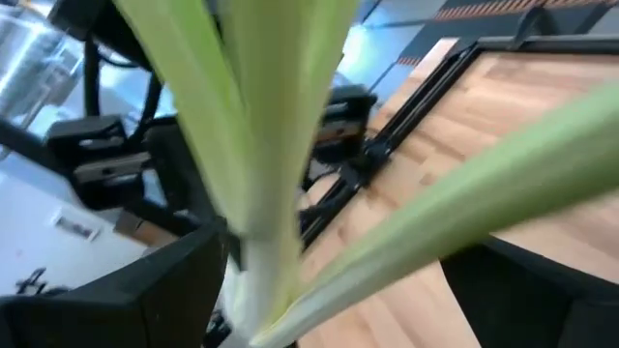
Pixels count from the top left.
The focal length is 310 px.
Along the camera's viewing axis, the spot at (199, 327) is 0.083 metres out.
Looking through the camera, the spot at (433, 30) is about 2.698 metres away.
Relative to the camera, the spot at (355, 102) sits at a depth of 0.216 metres.
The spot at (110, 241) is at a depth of 4.982 metres.
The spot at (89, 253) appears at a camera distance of 4.707 metres.
